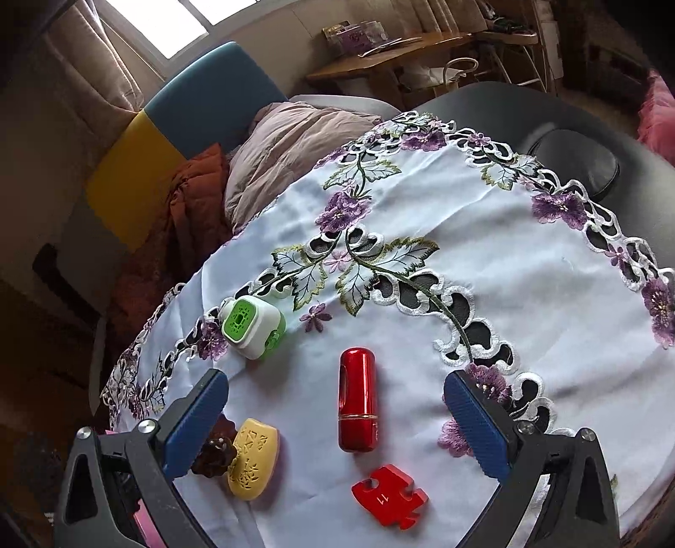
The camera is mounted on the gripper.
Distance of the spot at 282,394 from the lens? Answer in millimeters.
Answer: 207 mm.
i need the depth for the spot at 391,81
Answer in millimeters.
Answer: 576 mm.
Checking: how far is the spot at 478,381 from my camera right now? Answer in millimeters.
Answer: 142 mm.
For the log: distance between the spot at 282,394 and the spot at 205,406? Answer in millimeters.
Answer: 129 mm.
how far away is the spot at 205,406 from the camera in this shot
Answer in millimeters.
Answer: 85 mm.
